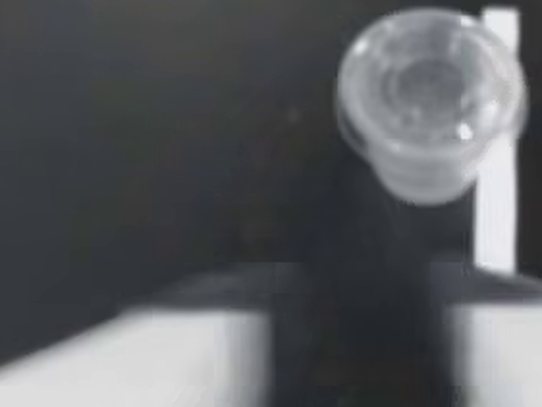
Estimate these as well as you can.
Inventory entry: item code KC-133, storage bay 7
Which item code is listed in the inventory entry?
The item code listed is KC-133.
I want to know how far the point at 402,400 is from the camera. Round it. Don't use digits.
twenty-eight centimetres
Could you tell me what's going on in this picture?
A clear plastic cup sits on a dark surface, next to a straight white strip that runs partly behind it. Two pale, blurry gripper fingers reach in from the bottom edge. The image is soft and almost colourless.
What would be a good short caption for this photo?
Clear cup on a dark surface
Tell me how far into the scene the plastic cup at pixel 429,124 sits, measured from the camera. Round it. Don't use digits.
twenty-eight centimetres
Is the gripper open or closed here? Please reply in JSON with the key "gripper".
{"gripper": "open"}
